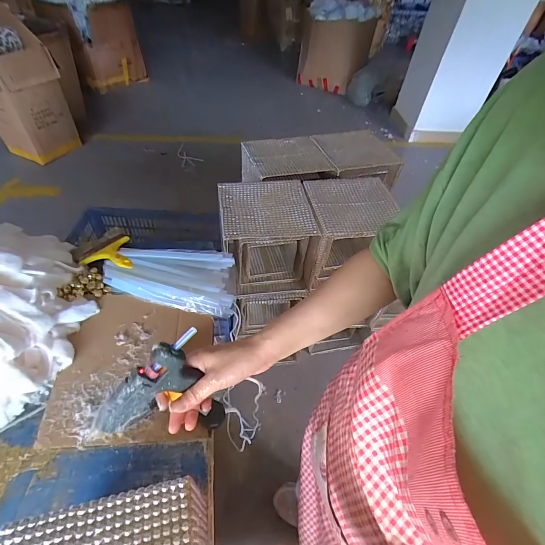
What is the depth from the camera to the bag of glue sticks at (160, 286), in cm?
83.2
